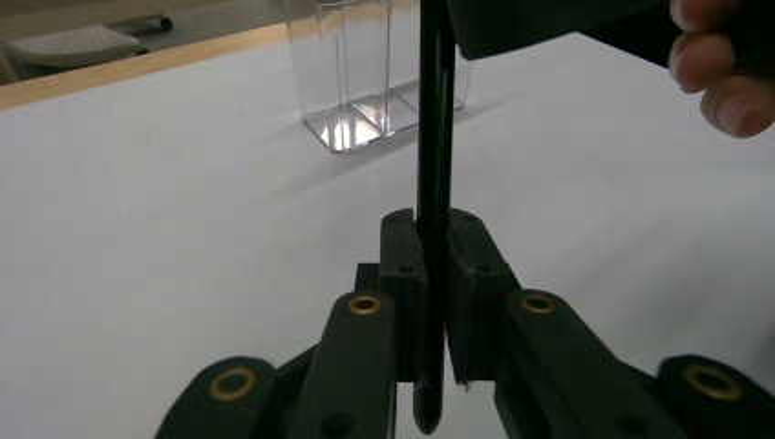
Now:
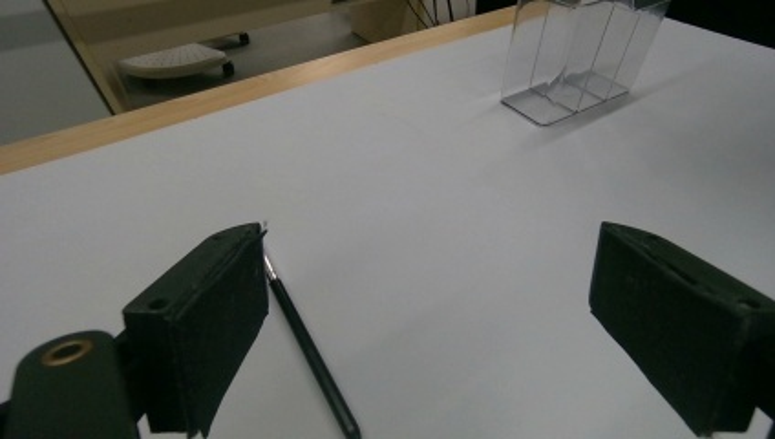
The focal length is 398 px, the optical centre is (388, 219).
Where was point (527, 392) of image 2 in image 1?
out of view
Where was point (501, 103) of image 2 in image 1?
[302, 122]
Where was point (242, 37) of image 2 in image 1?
[163, 22]
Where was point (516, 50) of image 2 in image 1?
[296, 57]
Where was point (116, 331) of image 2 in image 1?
out of view
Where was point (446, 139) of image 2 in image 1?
[207, 173]
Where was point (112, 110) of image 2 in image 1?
out of view
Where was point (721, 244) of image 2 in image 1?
hidden
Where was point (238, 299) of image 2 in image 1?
on the gripper
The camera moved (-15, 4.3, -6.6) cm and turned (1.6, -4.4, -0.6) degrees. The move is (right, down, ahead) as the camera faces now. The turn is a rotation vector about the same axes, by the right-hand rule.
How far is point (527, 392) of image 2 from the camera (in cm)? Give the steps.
Match in image 1: out of view, so can't triangulate
Depth ≈ 19.1 cm
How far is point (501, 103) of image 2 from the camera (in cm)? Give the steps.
Match in image 1: (302, 122)
Lens distortion: small
Corrected for the turn = (302, 122) rotated by (-1.6, 4.4, 0.6) degrees = (335, 134)
Parallax in x = 335 - 501 = -166 px
Pixels from centre = 335 - 388 = -53 px
Depth = (focal length × move right - pixels from centre × move ahead) / parallax = (398 × (-15) - (-53) × (-6.6)) / (-166) = (-5970 - 349.8) / (-166) = -6319.8 / (-166) = 38.1 cm
